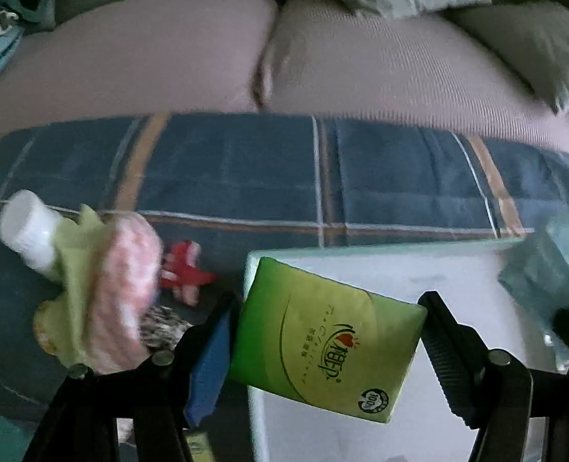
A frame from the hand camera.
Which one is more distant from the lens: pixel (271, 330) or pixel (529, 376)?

Pixel (271, 330)

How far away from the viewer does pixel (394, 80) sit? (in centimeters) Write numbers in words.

Forty-one centimetres

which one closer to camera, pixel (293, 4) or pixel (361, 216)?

Pixel (361, 216)

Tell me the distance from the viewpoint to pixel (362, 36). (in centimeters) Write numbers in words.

Forty-seven centimetres

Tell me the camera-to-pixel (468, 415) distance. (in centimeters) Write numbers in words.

Six centimetres

